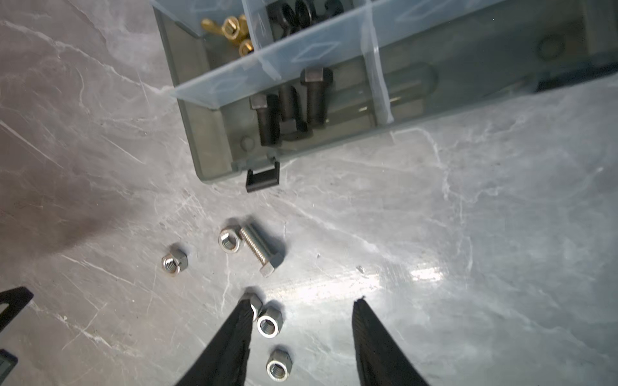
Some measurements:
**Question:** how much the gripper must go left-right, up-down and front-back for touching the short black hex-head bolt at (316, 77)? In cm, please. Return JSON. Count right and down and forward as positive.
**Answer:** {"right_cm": 0.9, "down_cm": -8.5, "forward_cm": 12.5}

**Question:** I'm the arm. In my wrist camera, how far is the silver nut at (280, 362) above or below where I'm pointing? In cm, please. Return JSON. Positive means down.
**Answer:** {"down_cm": 16.3}

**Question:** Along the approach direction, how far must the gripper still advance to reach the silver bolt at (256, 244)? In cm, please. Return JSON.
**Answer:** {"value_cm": 10.3}

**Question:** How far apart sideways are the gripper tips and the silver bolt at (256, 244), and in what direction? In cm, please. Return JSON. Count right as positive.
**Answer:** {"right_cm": -4.7}

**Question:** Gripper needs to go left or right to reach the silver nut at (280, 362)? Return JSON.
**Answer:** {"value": "left"}

